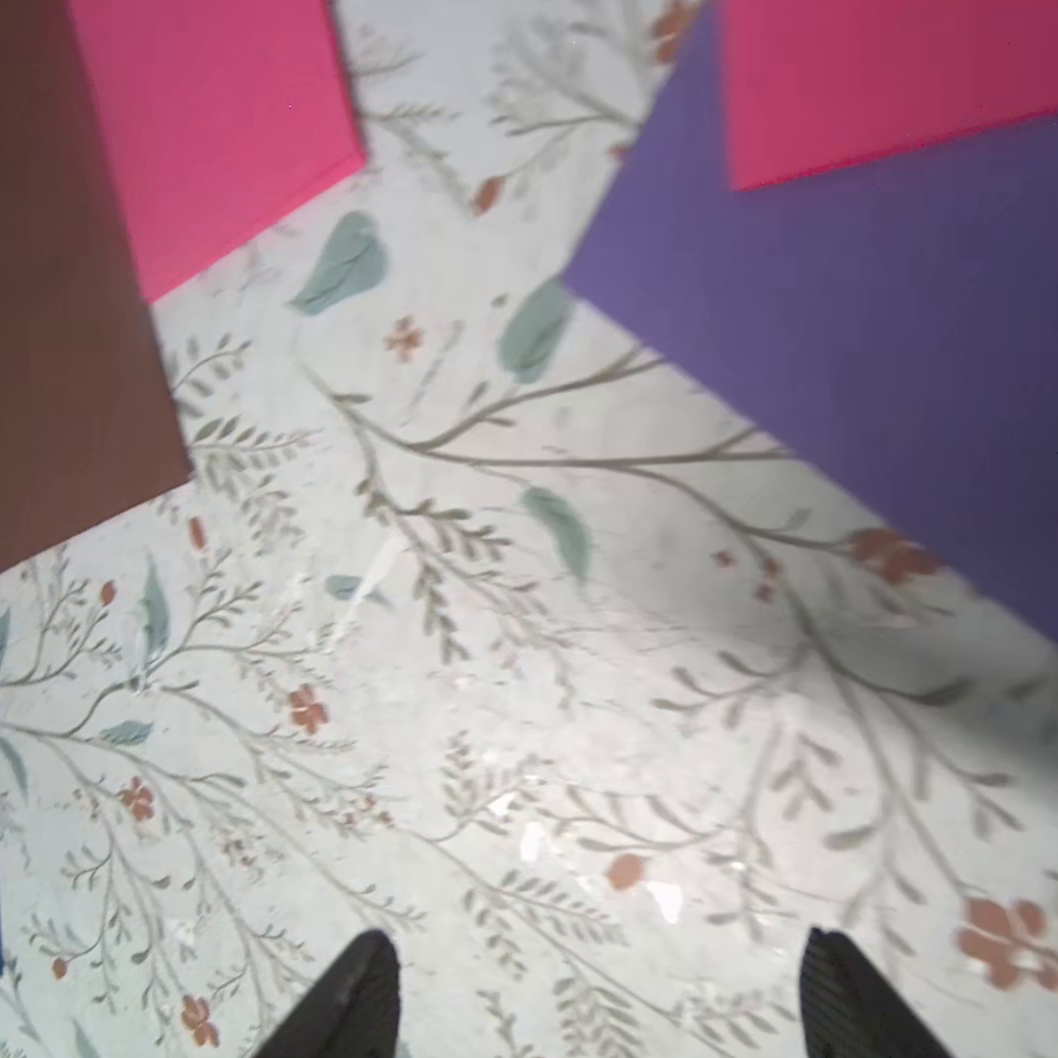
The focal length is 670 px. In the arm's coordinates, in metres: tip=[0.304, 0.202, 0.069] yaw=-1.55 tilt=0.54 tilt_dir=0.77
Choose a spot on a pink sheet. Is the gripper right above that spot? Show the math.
Pink sheet: at (221, 97)
Where the gripper would land: (711, 811)
Offset right in the image ≈ -0.137 m
Offset up in the image ≈ 0.167 m
Image right, in the arm's axes = (cos(yaw), sin(yaw)) = (cos(-1.55), sin(-1.55)) = (0.021, -1.000)
Image up, in the arm's axes = (-sin(yaw), cos(yaw)) = (1.000, 0.021)
Move = offset right × image right + offset up × image up = -0.137 × (0.021, -1.000) + 0.167 × (1.000, 0.021) = (0.164, 0.141) m
Goal = tip + move = (0.304, 0.202) + (0.164, 0.141) = (0.468, 0.343) m
Length of the move = √(0.164² + 0.141²) = 0.216 m
Lined up (within 0.02 m)? 0.216 ≥ 0.02, so no
